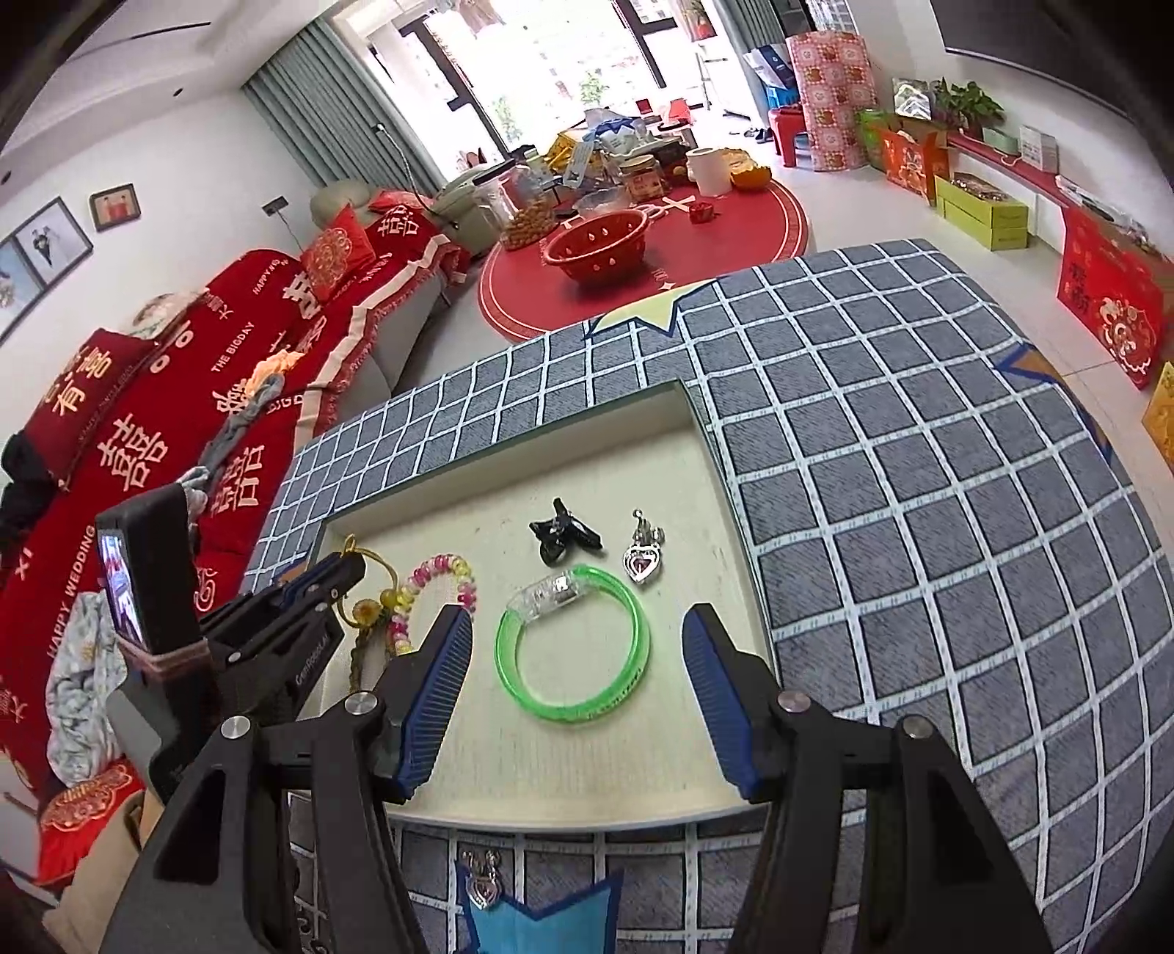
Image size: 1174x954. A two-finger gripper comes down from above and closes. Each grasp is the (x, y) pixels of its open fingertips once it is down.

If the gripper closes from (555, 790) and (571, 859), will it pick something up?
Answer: Yes

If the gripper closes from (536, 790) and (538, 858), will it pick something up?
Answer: Yes

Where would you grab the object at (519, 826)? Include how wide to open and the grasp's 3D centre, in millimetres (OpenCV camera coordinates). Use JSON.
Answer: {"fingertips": [[564, 796], [566, 851]], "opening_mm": 26, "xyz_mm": [-4, 136, 156]}

